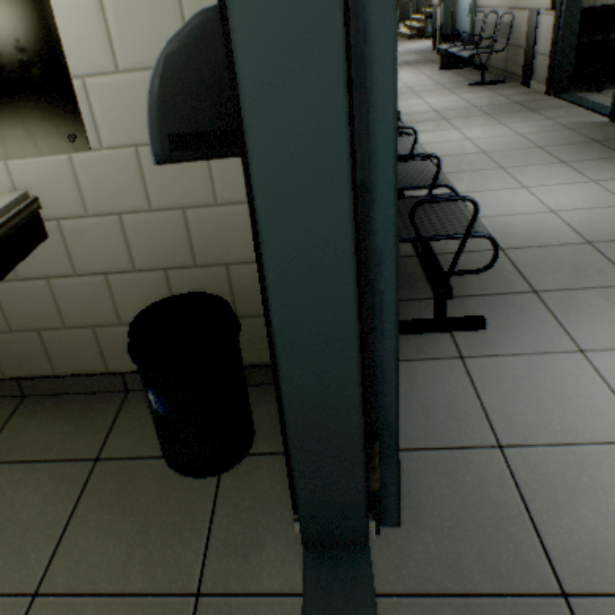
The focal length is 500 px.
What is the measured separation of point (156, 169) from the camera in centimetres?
175

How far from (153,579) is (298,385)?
32.3 inches

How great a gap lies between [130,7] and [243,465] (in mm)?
1616

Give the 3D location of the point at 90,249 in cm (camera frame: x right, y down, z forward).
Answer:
(-86, -23, 192)

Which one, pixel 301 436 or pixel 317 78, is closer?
pixel 317 78

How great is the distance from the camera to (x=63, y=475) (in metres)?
1.92

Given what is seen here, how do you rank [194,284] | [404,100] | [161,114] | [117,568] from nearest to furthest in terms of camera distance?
[161,114], [117,568], [194,284], [404,100]

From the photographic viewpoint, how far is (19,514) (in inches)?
70.4

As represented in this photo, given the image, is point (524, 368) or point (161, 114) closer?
point (161, 114)

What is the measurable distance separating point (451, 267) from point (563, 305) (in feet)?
2.29

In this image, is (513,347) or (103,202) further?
(513,347)

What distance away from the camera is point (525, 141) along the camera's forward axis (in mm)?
4990

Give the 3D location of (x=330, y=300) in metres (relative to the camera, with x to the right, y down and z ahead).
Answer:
(0.05, -0.02, 1.14)

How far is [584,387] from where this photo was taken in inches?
83.9

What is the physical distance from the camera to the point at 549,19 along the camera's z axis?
6.36 meters

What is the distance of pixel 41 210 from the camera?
1.83 m

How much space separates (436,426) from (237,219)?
3.55 feet

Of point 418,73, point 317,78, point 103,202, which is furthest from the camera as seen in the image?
point 418,73

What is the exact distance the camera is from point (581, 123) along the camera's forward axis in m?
5.33

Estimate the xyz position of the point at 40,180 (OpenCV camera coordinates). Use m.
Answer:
(-1.00, -0.47, 1.77)

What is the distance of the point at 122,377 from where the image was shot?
2249 mm

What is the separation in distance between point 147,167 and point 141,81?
301 millimetres

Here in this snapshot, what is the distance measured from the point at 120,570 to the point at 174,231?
1.13m
